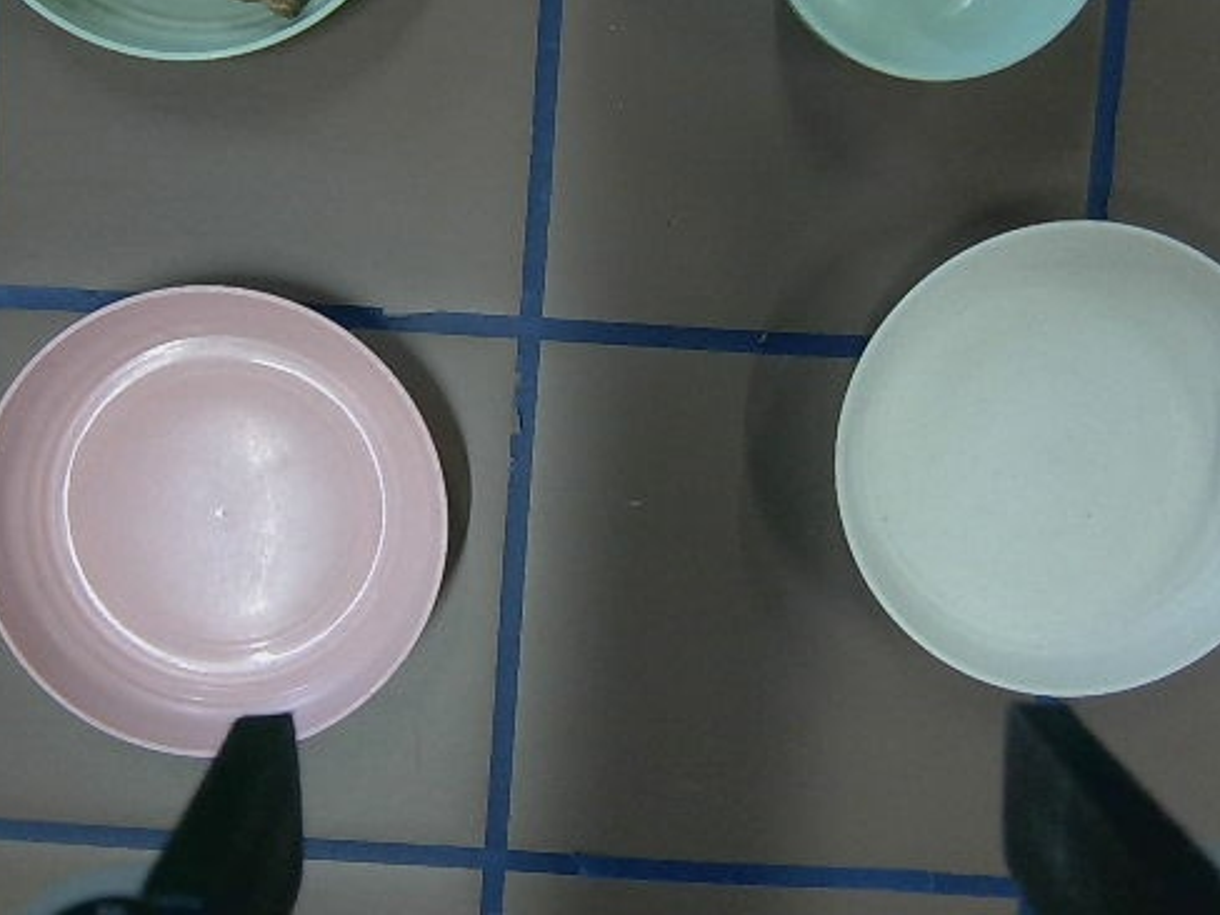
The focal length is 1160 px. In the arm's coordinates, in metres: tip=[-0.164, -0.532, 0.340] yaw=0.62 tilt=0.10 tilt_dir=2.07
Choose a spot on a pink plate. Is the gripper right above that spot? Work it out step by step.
Pink plate: at (211, 503)
Going straight down, the gripper lands at: (580, 437)
Gap right in the image ≈ -0.163 m
Gap up in the image ≈ -0.026 m
Image right, in the arm's axes = (cos(yaw), sin(yaw)) = (cos(0.62), sin(0.62)) = (0.814, 0.581)
Image up, in the arm's axes = (-sin(yaw), cos(yaw)) = (-0.581, 0.814)
Move = gap right × image right + gap up × image up = -0.163 × (0.814, 0.581) + (-0.026) × (-0.581, 0.814) = (-0.118, -0.116) m
New position = tip + move = (-0.164, -0.532) + (-0.118, -0.116) = (-0.282, -0.648) m
Length of the move = √((-0.118)² + (-0.116)²) = 0.165 m
Lined up (within 0.02 m)? 0.165 ≥ 0.02, so no
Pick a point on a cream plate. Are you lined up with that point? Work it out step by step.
Cream plate: at (1078, 433)
Going straight down, the gripper lands at: (580, 437)
Gap right in the image ≈ 0.215 m
Gap up in the image ≈ -0.001 m
Image right, in the arm's axes = (cos(yaw), sin(yaw)) = (cos(0.62), sin(0.62)) = (0.814, 0.581)
Image up, in the arm's axes = (-sin(yaw), cos(yaw)) = (-0.581, 0.814)
Move = gap right × image right + gap up × image up = 0.215 × (0.814, 0.581) + (-0.001) × (-0.581, 0.814) = (0.176, 0.124) m
New position = tip + move = (-0.164, -0.532) + (0.176, 0.124) = (0.012, -0.408) m
Length of the move = √(0.176² + 0.124²) = 0.215 m
Lined up (within 0.02 m)? 0.215 ≥ 0.02, so no
